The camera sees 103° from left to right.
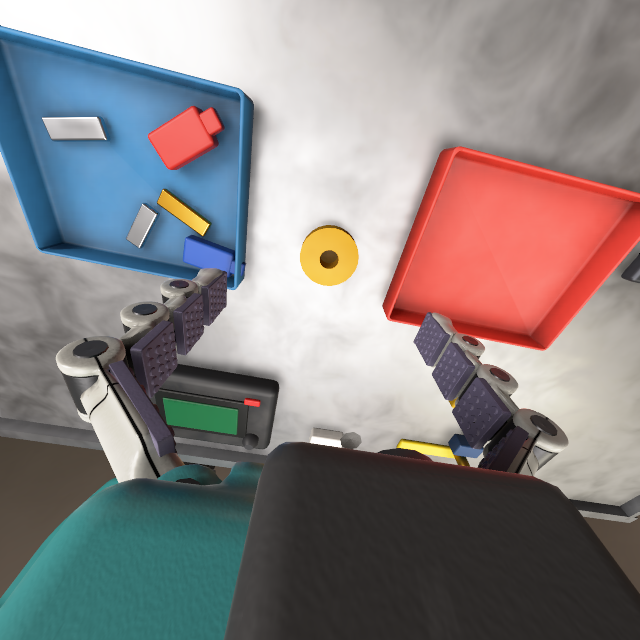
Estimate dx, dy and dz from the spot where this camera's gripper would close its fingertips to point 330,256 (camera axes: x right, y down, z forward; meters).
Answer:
(0.007, -0.057, 0.102)

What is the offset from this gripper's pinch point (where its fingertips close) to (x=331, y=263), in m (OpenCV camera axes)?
(0.008, -0.050, 0.104)

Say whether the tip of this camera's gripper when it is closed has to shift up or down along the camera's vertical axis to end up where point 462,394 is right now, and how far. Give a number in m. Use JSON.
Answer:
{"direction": "down", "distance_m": 0.041}

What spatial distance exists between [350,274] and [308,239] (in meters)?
0.052

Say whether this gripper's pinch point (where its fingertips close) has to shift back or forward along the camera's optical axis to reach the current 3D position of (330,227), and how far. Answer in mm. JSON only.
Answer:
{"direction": "forward", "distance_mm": 77}

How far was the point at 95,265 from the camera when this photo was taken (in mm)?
263

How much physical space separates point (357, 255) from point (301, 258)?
0.173 ft

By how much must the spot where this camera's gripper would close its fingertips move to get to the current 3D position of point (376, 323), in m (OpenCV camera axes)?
(0.061, 0.011, 0.141)

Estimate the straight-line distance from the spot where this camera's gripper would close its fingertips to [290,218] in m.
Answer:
0.126

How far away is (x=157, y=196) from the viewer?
0.225 meters

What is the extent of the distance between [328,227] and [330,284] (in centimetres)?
5.4

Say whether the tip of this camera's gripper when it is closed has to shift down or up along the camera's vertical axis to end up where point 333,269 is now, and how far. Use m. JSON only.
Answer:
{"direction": "up", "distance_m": 0.041}

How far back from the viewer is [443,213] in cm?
22.6

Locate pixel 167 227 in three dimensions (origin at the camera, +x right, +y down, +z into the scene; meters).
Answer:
(-0.144, -0.088, 0.239)

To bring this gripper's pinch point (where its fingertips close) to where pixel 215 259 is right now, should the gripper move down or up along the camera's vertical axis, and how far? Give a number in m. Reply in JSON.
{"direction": "up", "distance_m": 0.050}

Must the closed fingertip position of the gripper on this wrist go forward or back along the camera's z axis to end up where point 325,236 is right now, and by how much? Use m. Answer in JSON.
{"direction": "forward", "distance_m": 0.077}

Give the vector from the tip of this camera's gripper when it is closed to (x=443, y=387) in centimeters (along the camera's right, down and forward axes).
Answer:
(5.6, 3.9, -2.8)

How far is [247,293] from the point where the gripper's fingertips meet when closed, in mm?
152

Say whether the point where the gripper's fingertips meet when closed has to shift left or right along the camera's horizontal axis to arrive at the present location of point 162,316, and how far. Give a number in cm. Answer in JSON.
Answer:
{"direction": "left", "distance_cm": 6.2}

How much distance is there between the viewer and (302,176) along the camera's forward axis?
217mm
